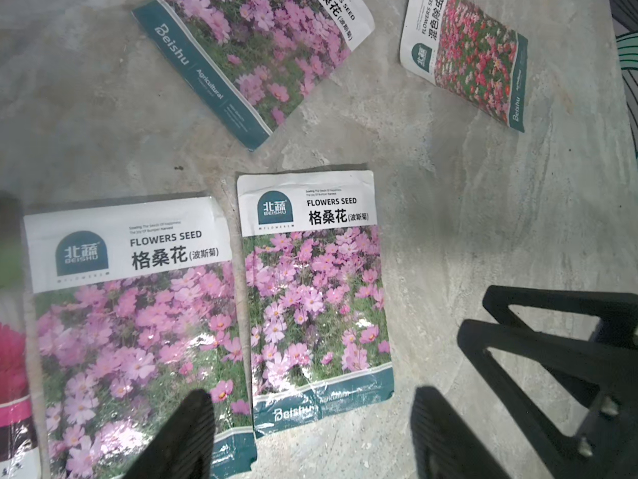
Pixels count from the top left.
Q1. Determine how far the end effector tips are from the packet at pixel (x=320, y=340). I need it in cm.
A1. 17 cm, roughly.

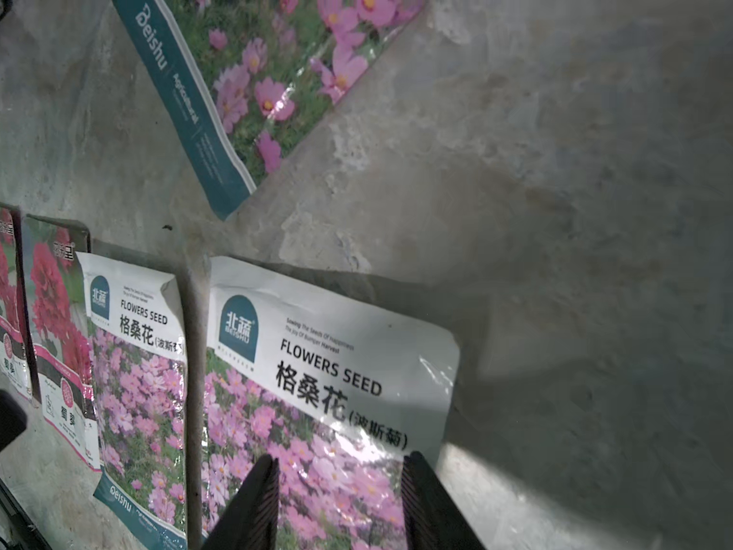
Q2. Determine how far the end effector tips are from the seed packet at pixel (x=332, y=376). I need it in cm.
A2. 3 cm, roughly.

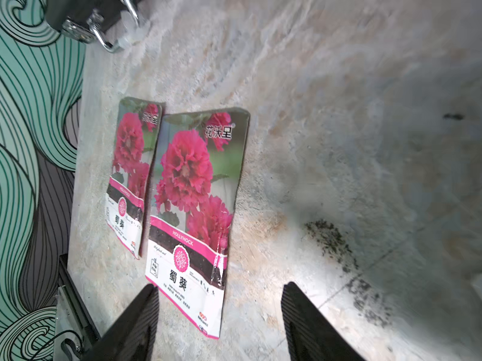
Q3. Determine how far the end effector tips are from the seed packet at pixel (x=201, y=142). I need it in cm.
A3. 11 cm, roughly.

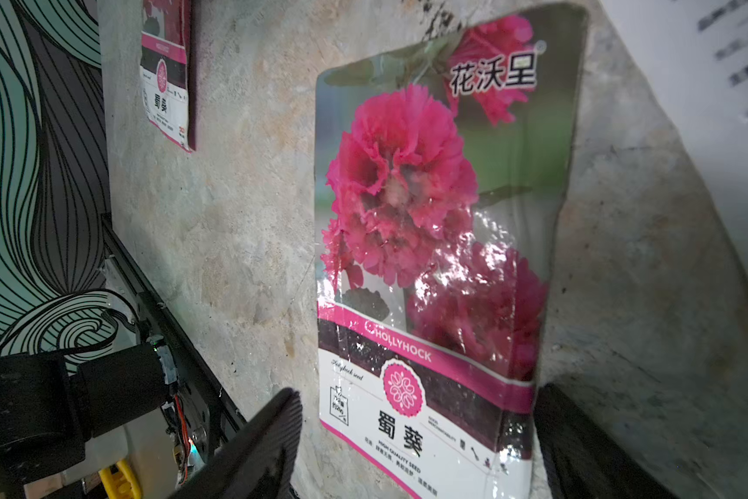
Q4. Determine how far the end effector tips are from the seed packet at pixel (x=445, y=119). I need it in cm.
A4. 9 cm, roughly.

